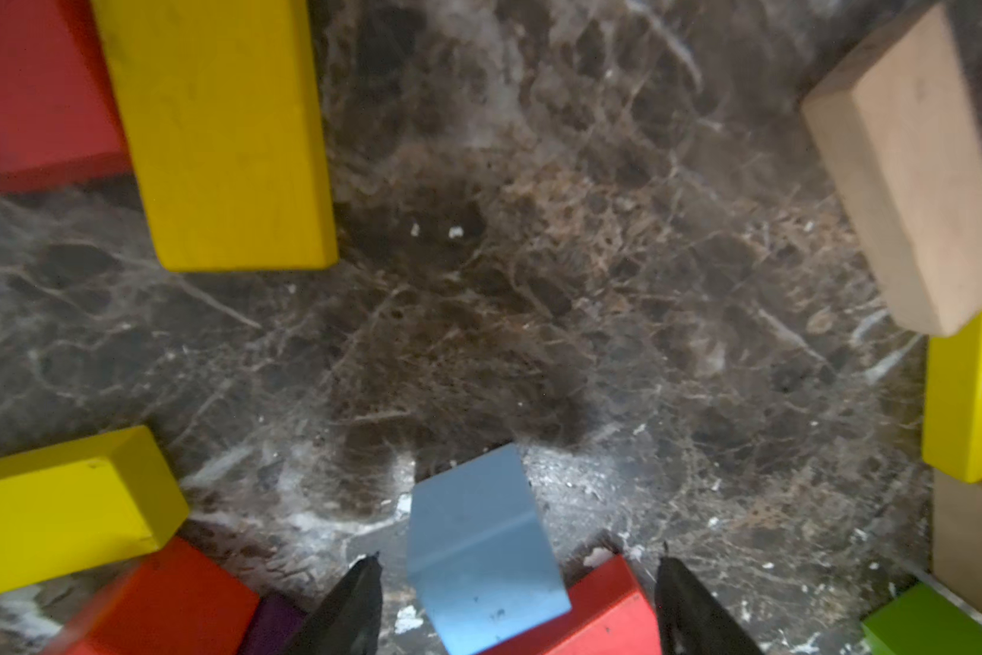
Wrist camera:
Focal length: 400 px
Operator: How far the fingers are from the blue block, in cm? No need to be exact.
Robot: 1
